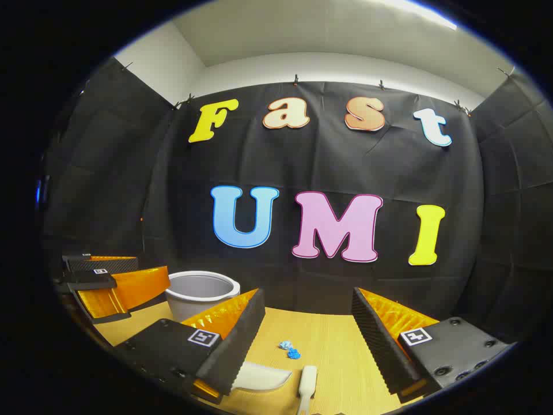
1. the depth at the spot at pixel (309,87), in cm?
74.1 cm.
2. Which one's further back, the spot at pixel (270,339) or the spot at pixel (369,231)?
The spot at pixel (369,231).
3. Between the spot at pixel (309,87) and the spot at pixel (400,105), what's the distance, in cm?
46.7 cm.
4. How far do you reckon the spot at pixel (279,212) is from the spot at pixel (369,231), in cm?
37.2 cm.
